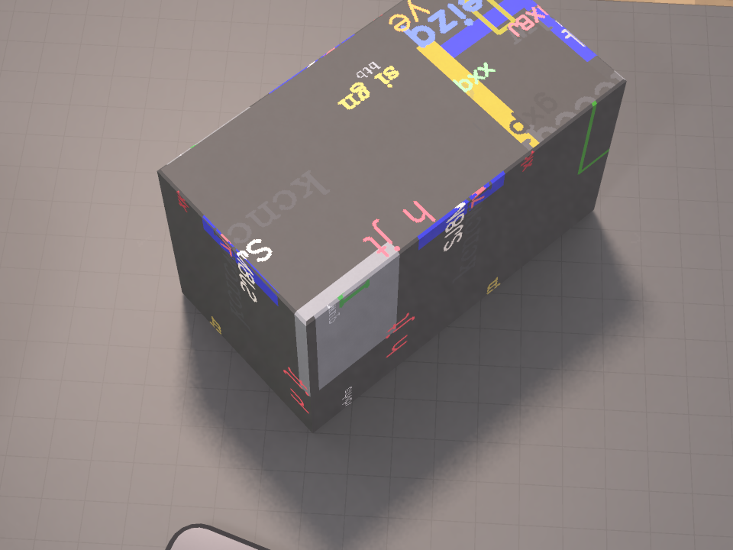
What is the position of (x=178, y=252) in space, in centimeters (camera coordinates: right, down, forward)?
(-5.9, -0.7, 48.4)

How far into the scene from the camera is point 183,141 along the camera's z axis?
1.778ft

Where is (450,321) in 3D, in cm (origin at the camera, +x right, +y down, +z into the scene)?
(2.7, 1.5, 50.5)

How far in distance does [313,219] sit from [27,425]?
4.81 inches

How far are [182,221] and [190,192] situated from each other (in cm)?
1.8

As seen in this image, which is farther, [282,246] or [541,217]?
[541,217]

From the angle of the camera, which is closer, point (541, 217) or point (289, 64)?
point (541, 217)

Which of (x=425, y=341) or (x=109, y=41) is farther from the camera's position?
(x=109, y=41)

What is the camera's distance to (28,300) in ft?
1.677

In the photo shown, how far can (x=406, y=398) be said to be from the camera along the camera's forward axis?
1.624ft

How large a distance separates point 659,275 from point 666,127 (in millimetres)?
60

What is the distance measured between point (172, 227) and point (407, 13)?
0.096 metres

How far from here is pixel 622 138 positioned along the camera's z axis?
1.783 feet

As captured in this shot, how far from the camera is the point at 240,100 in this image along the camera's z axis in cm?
55.1

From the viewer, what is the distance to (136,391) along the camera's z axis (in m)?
0.496

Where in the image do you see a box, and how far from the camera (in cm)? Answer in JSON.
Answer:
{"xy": [389, 190], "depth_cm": 44.4}

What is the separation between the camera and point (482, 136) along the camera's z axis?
453 mm

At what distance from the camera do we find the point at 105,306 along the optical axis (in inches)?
20.09
